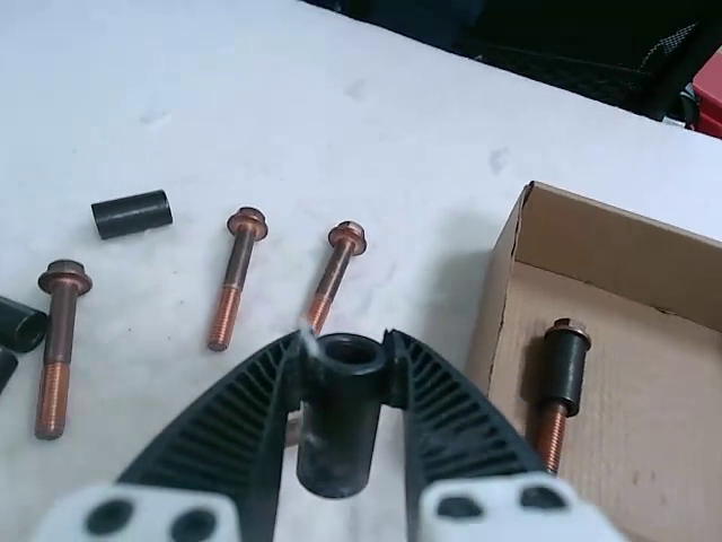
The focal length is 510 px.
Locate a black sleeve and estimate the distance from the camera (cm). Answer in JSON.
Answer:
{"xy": [340, 434], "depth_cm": 12.3}

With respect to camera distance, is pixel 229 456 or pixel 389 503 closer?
pixel 229 456

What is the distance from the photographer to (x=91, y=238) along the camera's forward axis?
10.31 inches

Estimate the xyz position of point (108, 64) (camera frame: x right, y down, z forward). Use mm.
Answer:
(-184, -145, 358)

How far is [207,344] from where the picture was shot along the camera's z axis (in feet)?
0.77

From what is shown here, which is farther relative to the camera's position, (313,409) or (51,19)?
(51,19)

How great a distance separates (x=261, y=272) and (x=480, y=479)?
0.657 feet

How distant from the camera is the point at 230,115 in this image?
34.5cm

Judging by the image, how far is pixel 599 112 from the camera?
0.43 m

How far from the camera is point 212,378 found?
224 millimetres

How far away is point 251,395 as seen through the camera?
0.346 feet

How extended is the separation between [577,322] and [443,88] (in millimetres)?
240

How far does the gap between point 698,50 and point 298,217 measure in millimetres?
608

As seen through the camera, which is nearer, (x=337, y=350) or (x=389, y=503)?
(x=337, y=350)

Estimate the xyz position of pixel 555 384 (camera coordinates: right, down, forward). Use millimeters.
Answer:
(84, 52, 232)

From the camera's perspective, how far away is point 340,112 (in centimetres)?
36.9

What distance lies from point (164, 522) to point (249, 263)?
20.3 cm

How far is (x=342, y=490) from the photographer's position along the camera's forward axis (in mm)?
130
